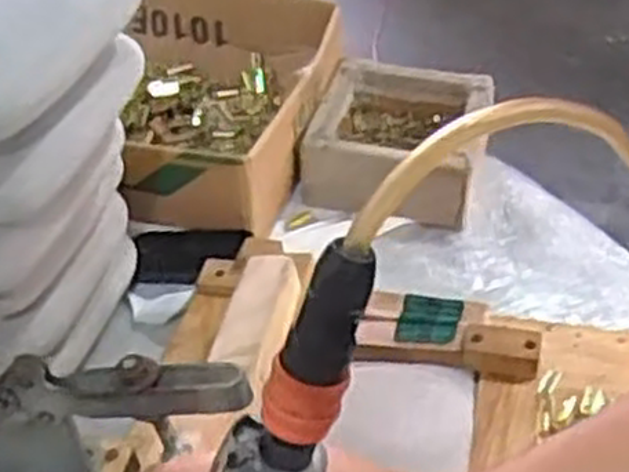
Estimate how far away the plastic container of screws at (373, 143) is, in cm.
101.0
